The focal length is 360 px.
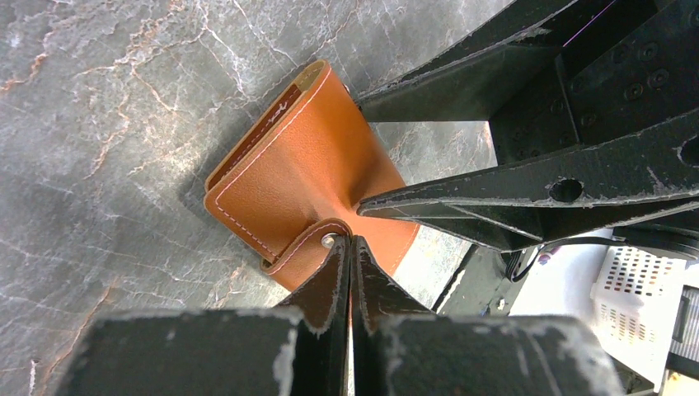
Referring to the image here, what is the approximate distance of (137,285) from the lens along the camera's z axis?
0.123 meters

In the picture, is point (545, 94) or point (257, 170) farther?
point (545, 94)

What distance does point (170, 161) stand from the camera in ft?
0.405

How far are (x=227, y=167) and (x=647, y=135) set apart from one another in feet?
0.441

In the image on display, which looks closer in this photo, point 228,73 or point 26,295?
point 26,295

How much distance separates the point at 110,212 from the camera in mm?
113

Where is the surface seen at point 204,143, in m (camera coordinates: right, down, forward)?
(-0.055, -0.021, 0.130)

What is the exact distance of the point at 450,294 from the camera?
0.906 ft

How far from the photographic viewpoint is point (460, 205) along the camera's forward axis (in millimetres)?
143

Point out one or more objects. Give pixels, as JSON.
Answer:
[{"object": "snap stud", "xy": [328, 241]}]

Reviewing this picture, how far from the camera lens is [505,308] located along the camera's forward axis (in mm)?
346

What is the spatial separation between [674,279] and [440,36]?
0.591 m

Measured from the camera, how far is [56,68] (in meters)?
0.099

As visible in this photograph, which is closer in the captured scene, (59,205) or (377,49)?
(59,205)

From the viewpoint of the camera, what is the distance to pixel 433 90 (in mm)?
156

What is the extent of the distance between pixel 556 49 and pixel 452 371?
152 mm

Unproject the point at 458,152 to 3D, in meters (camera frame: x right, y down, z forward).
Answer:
(0.073, -0.033, 0.250)
